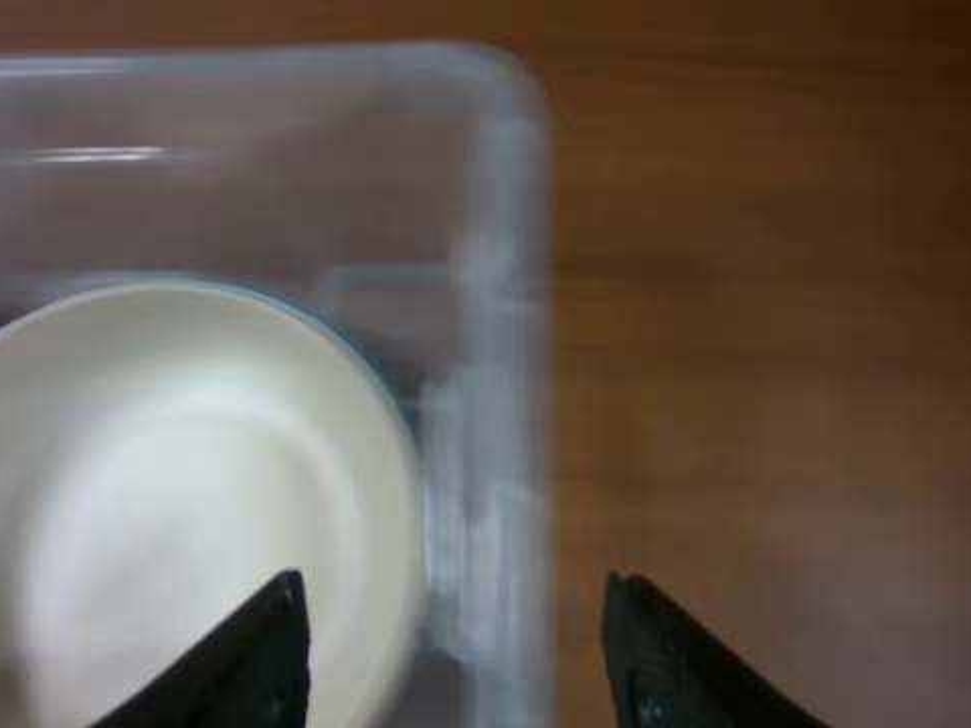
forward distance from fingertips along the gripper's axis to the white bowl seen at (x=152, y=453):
0.172 meters.
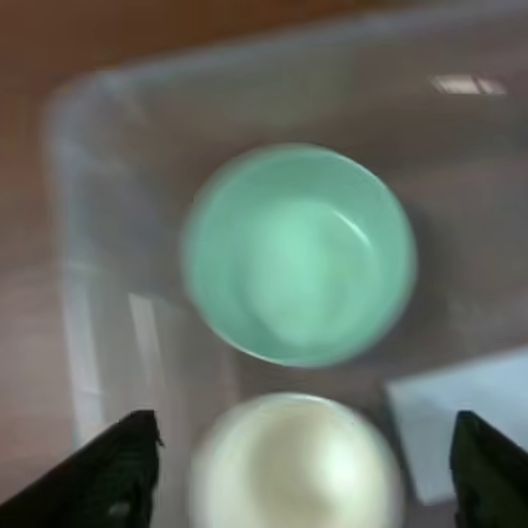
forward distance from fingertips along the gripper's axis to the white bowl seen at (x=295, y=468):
0.074 meters.
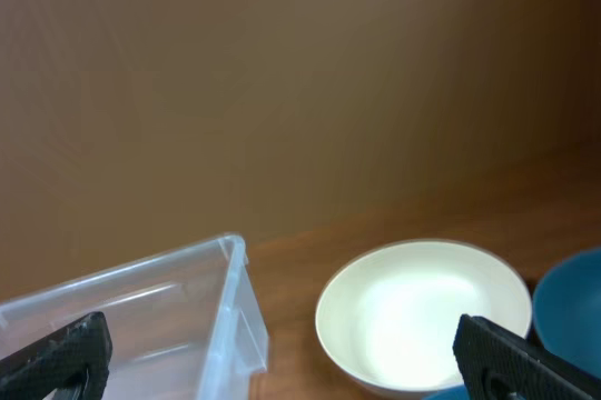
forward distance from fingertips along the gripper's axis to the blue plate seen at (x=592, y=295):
0.198 meters.
